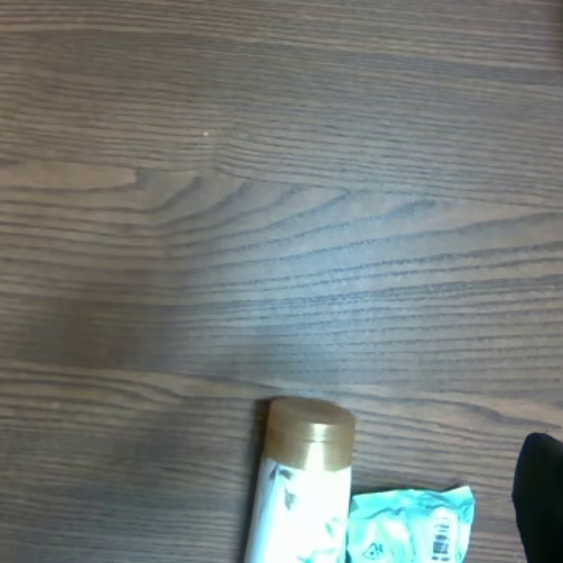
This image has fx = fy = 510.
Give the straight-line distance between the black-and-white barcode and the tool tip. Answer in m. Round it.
About 0.25m
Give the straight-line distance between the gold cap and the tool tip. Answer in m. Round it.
About 0.17m
